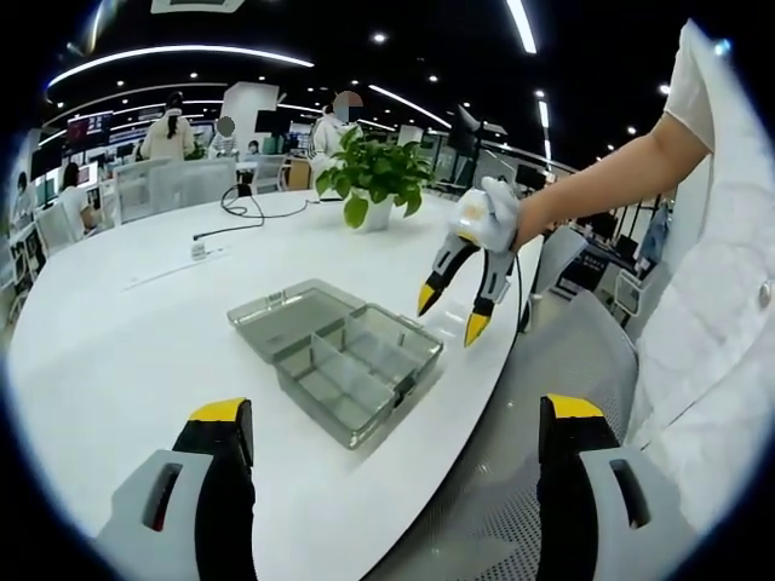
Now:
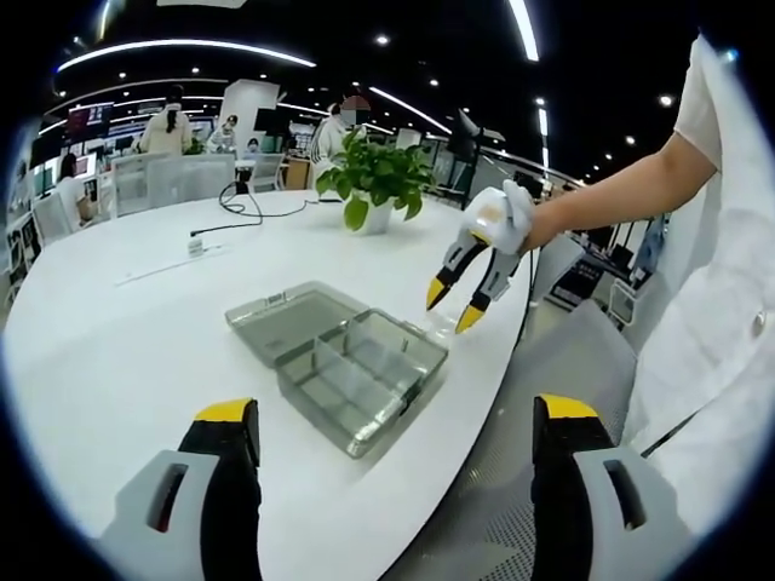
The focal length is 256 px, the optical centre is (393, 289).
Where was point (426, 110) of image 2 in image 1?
[427, 106]
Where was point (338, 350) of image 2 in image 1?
[335, 345]
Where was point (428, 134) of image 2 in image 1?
[429, 130]
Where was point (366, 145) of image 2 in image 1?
[363, 144]
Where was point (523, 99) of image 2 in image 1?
[523, 93]
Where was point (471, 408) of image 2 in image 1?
[469, 400]
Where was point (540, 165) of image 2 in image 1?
[543, 157]
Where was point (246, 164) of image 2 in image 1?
[248, 165]
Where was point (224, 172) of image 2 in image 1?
[226, 175]
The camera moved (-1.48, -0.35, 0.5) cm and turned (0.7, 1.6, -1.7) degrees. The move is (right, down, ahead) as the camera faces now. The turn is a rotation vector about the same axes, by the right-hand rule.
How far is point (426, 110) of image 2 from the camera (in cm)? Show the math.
In image 1: (427, 106)
Lens distortion: too large to triangulate
Depth ≈ 452.6 cm
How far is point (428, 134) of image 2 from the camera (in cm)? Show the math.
In image 1: (429, 130)
Lens distortion: too large to triangulate
Depth ≈ 500.2 cm
